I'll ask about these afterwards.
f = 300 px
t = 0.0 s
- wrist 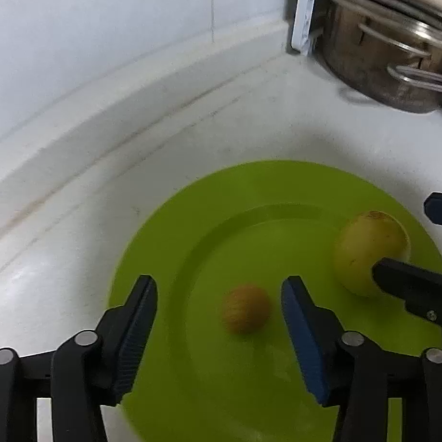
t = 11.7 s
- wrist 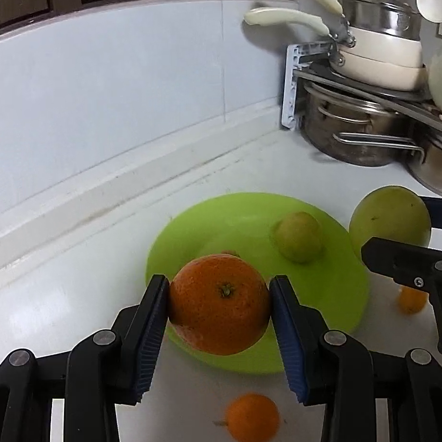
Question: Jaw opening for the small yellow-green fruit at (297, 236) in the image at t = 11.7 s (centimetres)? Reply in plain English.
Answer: The estimated width of the small yellow-green fruit at (297, 236) in the image at t = 11.7 s is 4.9 centimeters.

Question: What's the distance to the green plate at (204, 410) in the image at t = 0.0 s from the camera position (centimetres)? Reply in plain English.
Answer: From the lens, the green plate at (204, 410) in the image at t = 0.0 s is about 12.8 centimeters away.

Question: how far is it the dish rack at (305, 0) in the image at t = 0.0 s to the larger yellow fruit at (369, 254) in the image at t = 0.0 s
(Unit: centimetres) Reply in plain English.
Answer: Between the dish rack at (305, 0) in the image at t = 0.0 s and the larger yellow fruit at (369, 254) in the image at t = 0.0 s, the distance is 30.9 centimeters.

